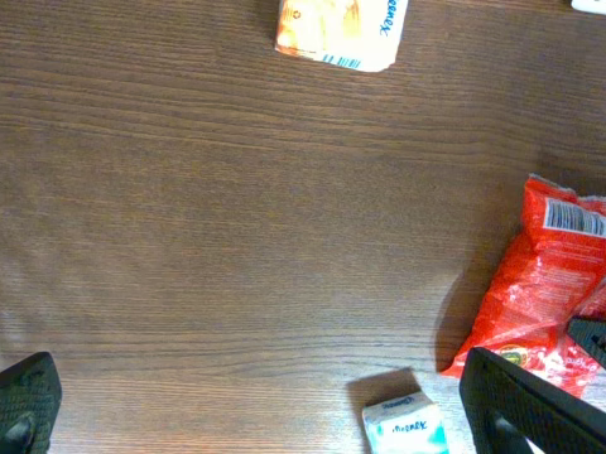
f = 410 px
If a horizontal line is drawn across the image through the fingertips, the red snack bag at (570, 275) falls above it.
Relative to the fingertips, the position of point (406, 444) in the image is lower.
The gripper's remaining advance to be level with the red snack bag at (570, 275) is 0.164 m.
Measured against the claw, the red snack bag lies right.
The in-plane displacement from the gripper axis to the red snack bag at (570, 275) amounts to 0.209 m right and 0.079 m down.
